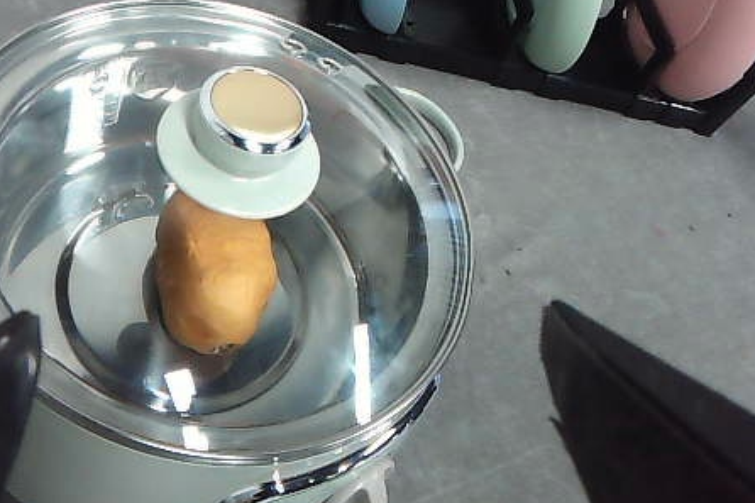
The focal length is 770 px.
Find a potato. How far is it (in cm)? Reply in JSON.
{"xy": [215, 256], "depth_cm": 36.6}
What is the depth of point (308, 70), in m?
0.412
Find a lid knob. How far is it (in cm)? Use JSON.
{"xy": [237, 149], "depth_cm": 29.8}
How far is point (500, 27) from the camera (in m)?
0.705
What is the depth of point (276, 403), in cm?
40.3
